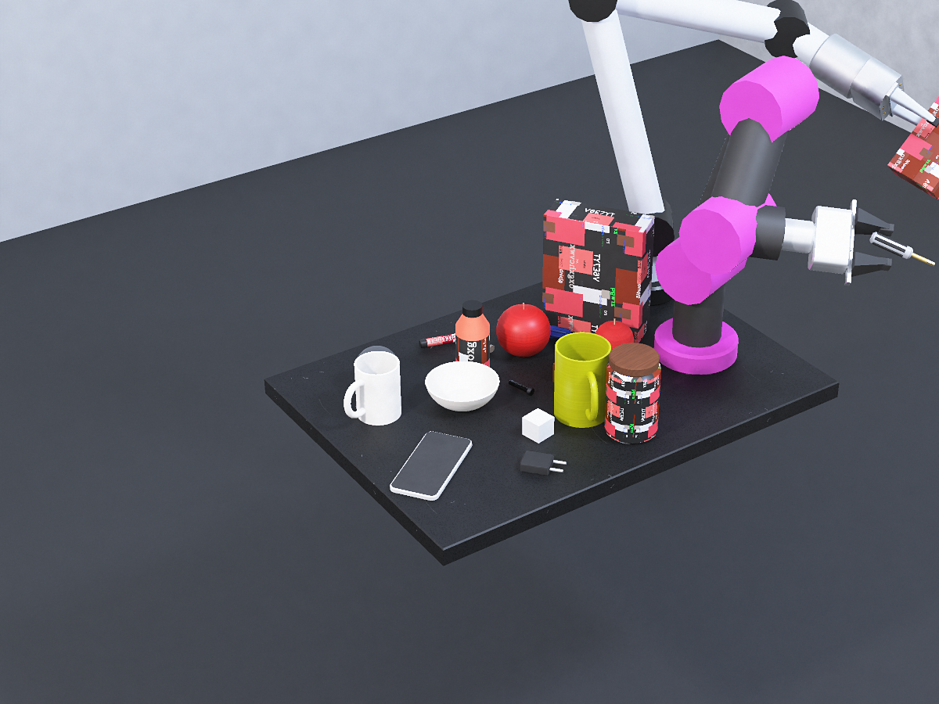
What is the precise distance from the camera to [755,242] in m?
2.36

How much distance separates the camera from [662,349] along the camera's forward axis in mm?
2649

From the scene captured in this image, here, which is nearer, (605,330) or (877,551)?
(605,330)

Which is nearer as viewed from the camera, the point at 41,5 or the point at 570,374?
the point at 570,374

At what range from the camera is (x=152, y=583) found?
10.929ft

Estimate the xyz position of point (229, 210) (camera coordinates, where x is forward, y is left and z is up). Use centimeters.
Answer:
(462.7, 63.6, 37.5)

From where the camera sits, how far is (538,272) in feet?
14.21

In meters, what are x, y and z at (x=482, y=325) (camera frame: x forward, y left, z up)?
(2.598, -0.019, 0.040)

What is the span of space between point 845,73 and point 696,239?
497 millimetres

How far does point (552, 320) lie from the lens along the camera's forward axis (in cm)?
275.4

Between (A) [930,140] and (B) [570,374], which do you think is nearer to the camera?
(B) [570,374]

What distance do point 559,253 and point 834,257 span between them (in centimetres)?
48.0

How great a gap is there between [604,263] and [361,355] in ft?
1.34

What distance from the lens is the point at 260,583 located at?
10.925 feet

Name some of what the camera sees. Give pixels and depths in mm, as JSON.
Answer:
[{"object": "block", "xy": [537, 425], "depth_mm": 2477}, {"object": "bowl", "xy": [462, 385], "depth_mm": 2611}]

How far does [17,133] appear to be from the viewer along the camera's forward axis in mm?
4384

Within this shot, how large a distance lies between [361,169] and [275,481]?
1451 millimetres

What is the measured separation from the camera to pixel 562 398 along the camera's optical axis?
2.52 m
